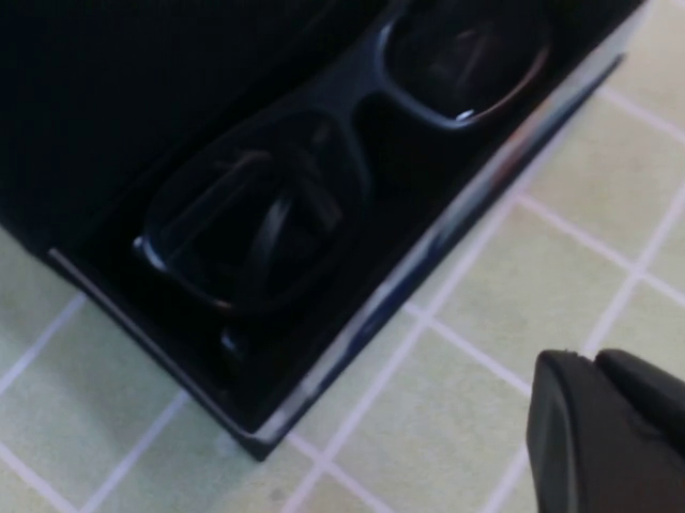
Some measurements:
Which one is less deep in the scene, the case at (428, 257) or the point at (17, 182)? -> The point at (17, 182)
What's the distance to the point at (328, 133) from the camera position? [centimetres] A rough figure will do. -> 16cm
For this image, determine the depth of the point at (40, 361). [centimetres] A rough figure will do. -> 18cm
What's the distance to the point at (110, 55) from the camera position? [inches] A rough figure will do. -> 6in
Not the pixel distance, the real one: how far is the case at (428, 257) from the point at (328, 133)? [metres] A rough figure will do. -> 0.04m
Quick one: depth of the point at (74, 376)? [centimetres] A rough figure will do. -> 18cm
